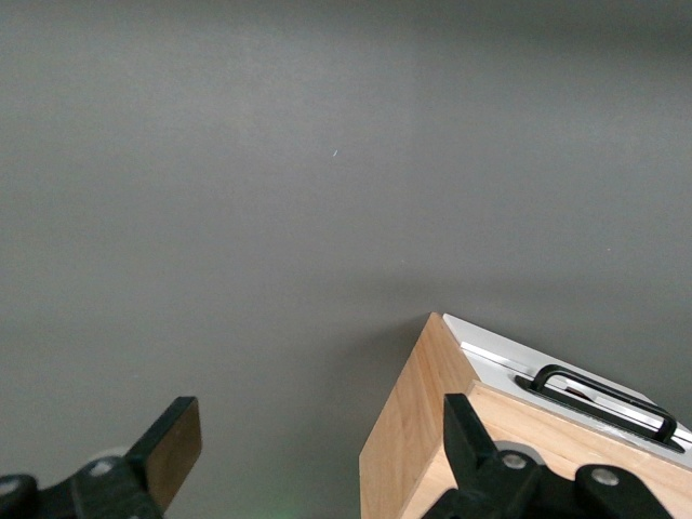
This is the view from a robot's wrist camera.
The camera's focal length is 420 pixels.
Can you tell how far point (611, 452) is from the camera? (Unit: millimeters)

approx. 403 millimeters

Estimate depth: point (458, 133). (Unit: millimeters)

approx. 542 millimeters

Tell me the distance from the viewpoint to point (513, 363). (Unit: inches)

approx. 19.2 inches

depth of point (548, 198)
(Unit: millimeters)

approx. 559 millimeters

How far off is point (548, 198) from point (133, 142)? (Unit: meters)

approx. 0.555 meters

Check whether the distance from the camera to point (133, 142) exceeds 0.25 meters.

yes

